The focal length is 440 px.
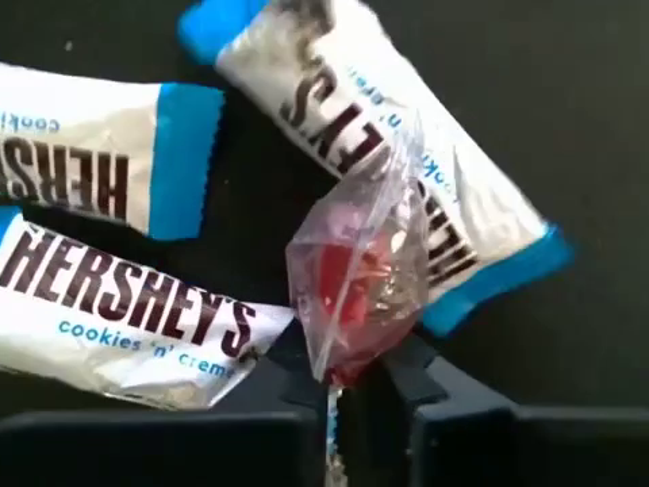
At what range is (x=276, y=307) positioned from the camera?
0.344 feet

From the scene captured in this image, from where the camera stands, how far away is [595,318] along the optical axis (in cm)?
11.2

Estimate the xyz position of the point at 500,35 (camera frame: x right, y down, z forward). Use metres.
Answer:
(0.038, -0.045, 0.097)

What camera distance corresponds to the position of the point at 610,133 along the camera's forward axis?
0.103 meters

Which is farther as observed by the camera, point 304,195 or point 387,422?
point 304,195

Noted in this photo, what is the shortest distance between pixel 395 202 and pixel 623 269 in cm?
7.1

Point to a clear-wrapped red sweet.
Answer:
[354, 292]

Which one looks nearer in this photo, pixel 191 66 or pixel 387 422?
pixel 387 422

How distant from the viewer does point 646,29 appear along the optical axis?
9.8 centimetres

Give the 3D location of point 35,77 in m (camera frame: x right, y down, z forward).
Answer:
(-0.058, -0.033, 0.084)

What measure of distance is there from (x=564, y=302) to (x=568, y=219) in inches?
0.81

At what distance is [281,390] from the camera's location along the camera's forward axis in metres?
0.063

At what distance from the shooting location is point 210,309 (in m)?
0.095

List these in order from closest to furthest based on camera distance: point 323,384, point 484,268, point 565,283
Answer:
point 323,384, point 484,268, point 565,283

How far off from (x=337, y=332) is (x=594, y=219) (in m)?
0.073

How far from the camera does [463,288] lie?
91mm

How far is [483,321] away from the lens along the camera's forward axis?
0.361ft
